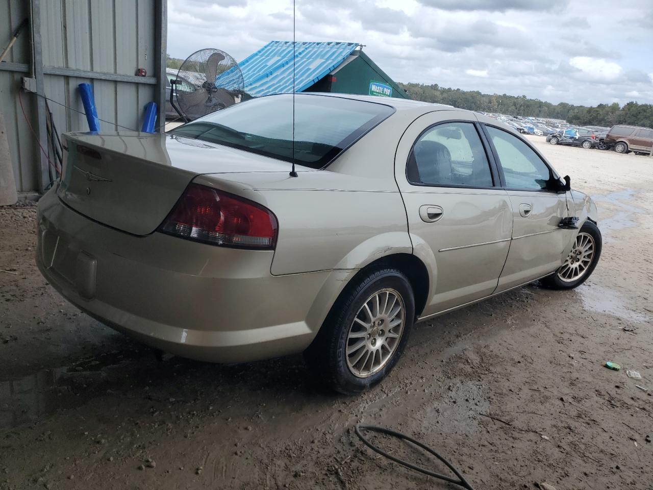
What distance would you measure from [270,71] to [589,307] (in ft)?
45.2

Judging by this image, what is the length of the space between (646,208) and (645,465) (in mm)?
10442

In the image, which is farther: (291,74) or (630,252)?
(291,74)

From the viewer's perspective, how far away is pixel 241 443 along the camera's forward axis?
2.44 m

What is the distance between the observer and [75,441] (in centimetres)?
231

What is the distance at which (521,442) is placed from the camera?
2.68m

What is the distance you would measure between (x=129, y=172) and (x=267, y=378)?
4.43ft

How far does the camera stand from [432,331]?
3.93 meters

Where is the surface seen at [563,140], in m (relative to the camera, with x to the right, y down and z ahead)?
(15.49, -6.84, 35.50)

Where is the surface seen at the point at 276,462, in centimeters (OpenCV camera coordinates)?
(-22, 93, 233)

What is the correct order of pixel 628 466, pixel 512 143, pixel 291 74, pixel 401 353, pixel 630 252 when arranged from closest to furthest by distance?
1. pixel 628 466
2. pixel 401 353
3. pixel 512 143
4. pixel 630 252
5. pixel 291 74

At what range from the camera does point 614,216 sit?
32.6ft

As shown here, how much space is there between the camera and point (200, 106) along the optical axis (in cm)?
849

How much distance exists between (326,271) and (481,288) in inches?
59.8

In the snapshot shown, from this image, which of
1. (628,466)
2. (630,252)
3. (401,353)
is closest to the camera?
(628,466)

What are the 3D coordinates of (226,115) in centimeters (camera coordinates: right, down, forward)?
(-64, -82, 347)

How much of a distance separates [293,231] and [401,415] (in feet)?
3.93

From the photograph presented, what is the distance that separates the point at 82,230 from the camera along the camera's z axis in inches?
94.6

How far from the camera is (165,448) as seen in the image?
7.69 ft

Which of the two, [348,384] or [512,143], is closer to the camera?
[348,384]

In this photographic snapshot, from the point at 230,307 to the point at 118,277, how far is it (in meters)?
0.50

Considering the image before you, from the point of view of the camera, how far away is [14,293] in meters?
3.76

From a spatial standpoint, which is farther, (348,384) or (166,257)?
(348,384)
